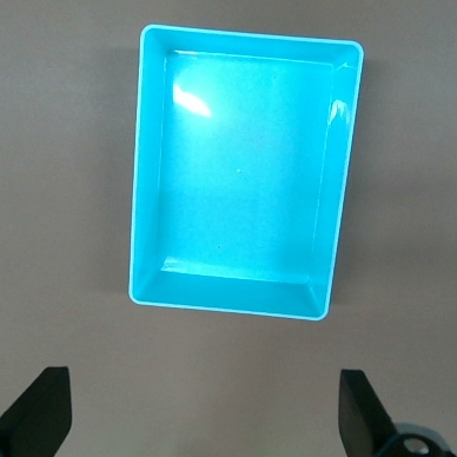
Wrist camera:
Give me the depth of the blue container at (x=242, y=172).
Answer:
around 61.9 centimetres
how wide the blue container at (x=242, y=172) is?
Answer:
around 24.5 centimetres
